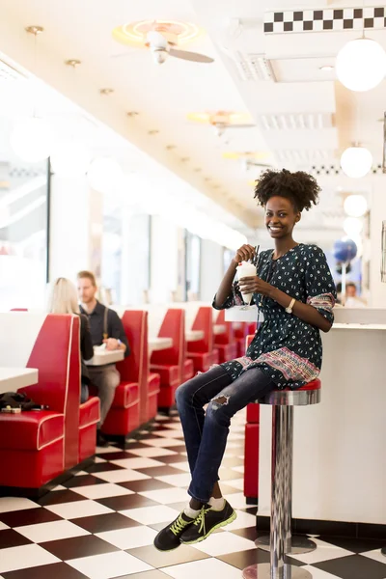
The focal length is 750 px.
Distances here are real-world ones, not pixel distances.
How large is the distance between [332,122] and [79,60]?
253cm

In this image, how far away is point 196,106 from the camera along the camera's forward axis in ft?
25.9

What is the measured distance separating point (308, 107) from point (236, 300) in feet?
13.2

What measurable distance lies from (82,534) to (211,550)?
0.66 meters

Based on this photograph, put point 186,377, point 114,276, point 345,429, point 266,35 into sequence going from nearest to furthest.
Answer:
1. point 345,429
2. point 266,35
3. point 186,377
4. point 114,276

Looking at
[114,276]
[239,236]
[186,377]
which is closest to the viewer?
[186,377]

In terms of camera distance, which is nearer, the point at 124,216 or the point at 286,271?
the point at 286,271

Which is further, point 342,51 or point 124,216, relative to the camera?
point 124,216

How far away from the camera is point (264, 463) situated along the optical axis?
3.81 m

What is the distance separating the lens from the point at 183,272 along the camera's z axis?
15.9 metres

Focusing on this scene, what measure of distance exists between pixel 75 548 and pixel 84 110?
172 inches

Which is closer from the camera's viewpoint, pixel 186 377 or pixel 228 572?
pixel 228 572

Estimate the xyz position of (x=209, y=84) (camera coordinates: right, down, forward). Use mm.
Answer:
(157, -1911, 6992)

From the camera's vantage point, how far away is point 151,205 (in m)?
12.6

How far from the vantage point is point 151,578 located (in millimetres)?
3090

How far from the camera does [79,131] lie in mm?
7590

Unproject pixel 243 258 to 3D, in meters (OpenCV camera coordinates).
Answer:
(0.20, -0.12, 2.98)

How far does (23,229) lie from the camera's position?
8.09m

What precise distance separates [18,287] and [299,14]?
14.9ft

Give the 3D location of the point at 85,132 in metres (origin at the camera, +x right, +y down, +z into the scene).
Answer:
(-1.10, -1.60, 7.68)

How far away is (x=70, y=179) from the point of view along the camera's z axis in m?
8.77

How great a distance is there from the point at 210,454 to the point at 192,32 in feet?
12.6

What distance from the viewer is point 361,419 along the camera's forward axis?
3734mm
